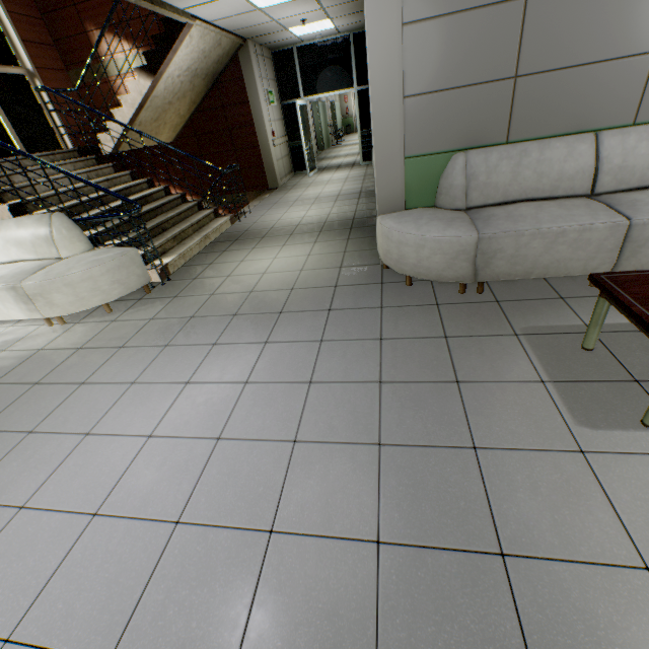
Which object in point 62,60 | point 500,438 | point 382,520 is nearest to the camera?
point 382,520

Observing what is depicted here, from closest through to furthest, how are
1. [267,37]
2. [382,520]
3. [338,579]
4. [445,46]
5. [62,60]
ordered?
[338,579], [382,520], [445,46], [267,37], [62,60]

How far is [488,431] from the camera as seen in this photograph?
5.91ft

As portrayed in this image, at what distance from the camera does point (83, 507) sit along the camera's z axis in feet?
5.86

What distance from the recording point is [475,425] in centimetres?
185

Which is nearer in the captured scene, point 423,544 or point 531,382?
point 423,544

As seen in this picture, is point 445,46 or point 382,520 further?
point 445,46

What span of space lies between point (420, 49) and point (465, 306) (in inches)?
87.4

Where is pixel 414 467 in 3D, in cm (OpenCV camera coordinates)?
(47, 75, 169)

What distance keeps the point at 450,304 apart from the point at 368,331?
31.8 inches

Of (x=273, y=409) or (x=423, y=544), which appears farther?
(x=273, y=409)

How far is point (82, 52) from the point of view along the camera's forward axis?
8250 millimetres

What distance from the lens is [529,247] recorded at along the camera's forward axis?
2.66m

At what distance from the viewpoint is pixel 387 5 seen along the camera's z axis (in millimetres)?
2609

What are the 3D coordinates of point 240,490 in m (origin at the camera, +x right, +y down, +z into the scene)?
(-0.45, 0.88, 1.73)

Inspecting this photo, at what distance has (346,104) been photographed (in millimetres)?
22984

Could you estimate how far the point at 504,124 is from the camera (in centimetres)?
295

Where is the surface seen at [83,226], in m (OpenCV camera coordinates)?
(-3.44, -1.40, 4.63)

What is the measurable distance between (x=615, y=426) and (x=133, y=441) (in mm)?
2830

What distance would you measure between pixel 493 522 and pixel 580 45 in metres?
3.56

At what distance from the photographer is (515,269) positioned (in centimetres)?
277

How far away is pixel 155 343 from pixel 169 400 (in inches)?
37.1

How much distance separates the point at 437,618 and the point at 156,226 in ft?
19.0
